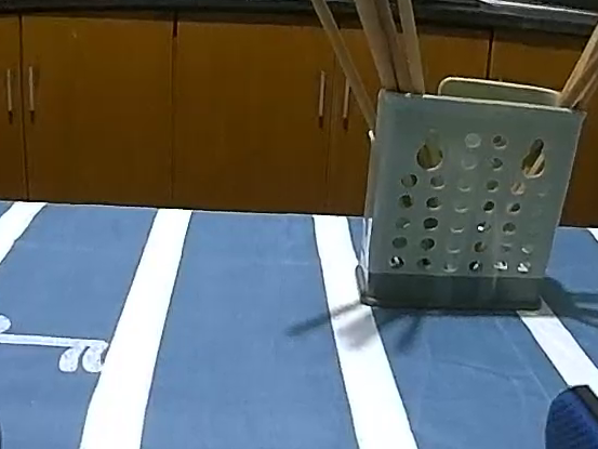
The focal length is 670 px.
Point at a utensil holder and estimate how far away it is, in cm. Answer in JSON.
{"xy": [473, 164], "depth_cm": 39.9}
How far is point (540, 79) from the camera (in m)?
1.555
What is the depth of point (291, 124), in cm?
159.0
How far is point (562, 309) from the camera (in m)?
0.440
